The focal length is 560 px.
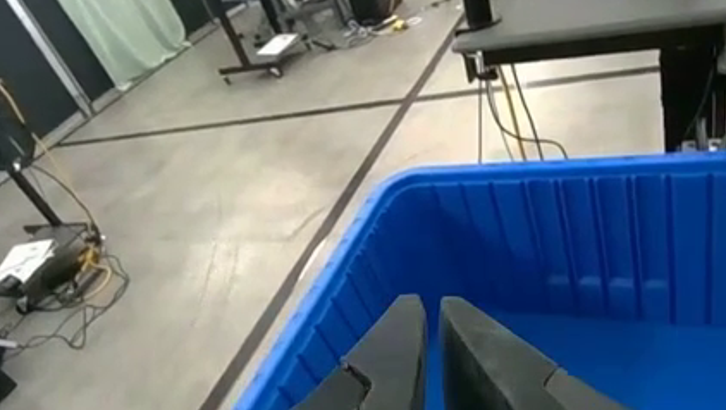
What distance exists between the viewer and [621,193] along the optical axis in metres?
0.521

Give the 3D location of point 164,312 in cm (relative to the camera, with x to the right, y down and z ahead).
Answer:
(-92.7, 50.3, 261.3)

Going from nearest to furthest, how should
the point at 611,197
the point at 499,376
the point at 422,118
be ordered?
the point at 499,376, the point at 611,197, the point at 422,118

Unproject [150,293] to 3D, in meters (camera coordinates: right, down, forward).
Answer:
(-1.056, 0.442, 2.787)

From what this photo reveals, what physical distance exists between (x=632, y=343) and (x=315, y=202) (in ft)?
7.977

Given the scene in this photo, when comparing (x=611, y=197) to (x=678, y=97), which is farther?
(x=678, y=97)

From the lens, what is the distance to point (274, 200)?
3097 millimetres

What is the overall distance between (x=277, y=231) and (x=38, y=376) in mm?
1268

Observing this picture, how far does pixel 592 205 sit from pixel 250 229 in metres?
2.546

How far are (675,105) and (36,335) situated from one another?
300.6 cm

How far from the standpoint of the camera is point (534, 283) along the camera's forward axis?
623 mm

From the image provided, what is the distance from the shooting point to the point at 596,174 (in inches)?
20.65

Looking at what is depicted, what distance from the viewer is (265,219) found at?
9.781ft

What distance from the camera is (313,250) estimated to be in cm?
260.4

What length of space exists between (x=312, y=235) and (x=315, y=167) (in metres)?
0.650

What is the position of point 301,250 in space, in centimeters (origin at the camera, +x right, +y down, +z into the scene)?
(-28.7, 21.6, 264.1)

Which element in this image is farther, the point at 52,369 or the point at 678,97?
the point at 52,369

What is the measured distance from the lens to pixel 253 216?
305.6 cm

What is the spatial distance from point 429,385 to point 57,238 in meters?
3.689

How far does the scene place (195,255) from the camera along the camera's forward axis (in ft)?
9.609

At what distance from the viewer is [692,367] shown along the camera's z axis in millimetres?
528

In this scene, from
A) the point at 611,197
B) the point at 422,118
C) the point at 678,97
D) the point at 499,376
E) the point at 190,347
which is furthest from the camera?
the point at 422,118

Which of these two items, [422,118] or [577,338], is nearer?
[577,338]
